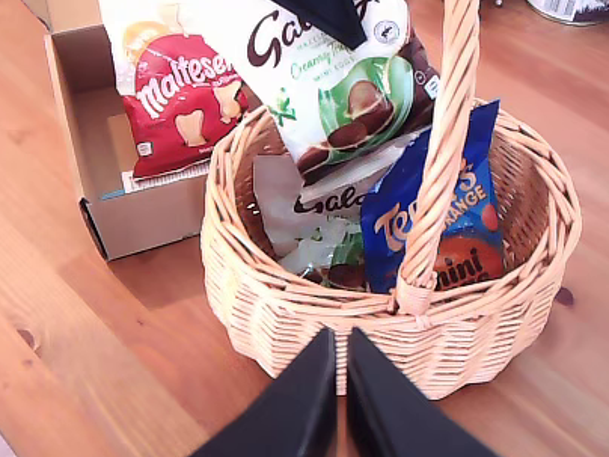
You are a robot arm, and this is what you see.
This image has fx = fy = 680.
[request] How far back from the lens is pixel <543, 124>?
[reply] About 59.5 cm
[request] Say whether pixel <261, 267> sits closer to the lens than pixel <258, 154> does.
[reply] Yes
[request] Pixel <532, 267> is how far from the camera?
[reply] About 36.2 cm
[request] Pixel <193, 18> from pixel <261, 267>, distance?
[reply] About 13.6 cm
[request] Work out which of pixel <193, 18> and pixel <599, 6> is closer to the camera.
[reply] Pixel <193, 18>
